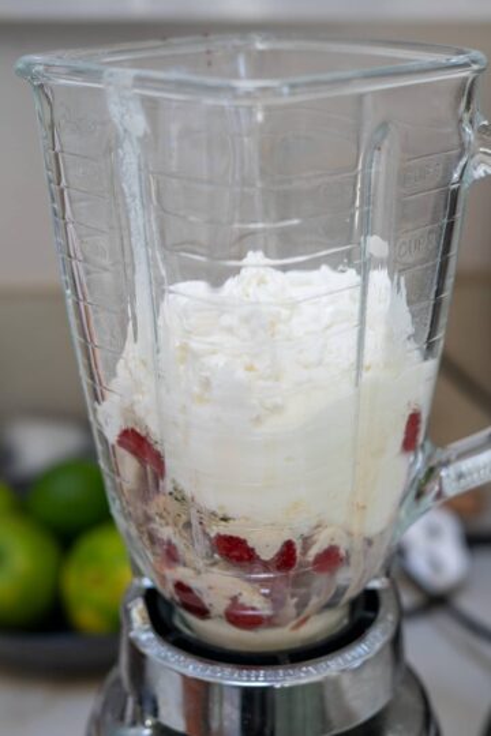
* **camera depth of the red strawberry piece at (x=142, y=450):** 47.2 centimeters.
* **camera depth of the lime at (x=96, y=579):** 66.5 centimeters.
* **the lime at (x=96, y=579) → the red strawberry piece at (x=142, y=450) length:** 20.9 centimeters.
